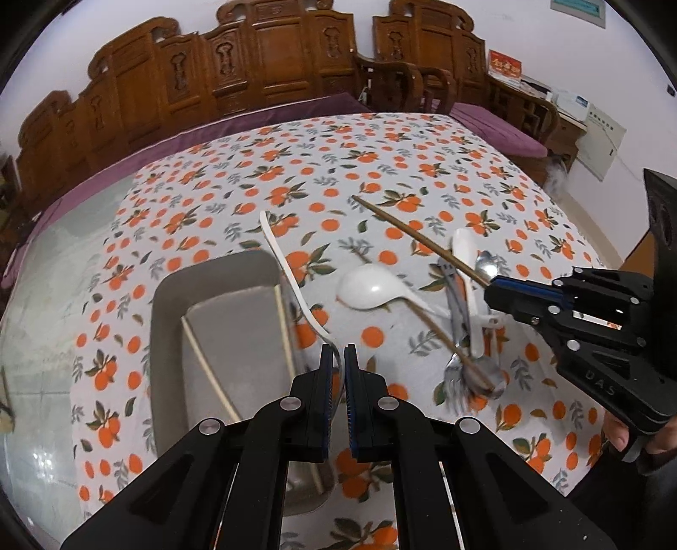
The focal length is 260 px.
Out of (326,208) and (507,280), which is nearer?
(507,280)

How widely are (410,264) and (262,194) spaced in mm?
231

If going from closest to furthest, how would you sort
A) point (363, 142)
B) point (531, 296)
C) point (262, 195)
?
point (531, 296)
point (262, 195)
point (363, 142)

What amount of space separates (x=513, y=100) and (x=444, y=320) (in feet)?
4.711

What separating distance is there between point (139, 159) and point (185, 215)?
2.756 feet

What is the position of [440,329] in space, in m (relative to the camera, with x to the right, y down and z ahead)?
(0.095, 0.050, 0.227)

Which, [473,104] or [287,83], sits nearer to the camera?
[287,83]

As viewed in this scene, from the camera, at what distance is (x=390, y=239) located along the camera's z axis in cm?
30.0

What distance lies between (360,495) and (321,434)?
0.469 ft

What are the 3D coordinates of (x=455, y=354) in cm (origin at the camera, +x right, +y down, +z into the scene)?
(10.7, 7.1, 21.3)

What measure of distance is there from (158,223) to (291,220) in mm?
225

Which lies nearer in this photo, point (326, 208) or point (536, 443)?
point (536, 443)

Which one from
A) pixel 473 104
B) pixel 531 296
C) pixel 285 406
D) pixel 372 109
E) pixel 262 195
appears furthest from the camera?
pixel 473 104

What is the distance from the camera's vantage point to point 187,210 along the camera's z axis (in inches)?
13.66

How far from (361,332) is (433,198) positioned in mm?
235

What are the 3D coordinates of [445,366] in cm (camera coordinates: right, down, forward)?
(9.6, 8.1, 21.0)

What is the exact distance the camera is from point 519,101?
2.876 feet

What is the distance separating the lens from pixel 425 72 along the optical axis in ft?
2.171

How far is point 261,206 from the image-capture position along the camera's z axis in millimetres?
342

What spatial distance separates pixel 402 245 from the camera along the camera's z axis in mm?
295

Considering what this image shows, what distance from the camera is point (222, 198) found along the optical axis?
1.177 ft

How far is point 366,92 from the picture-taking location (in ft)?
2.951

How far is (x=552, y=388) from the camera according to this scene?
18.3 cm
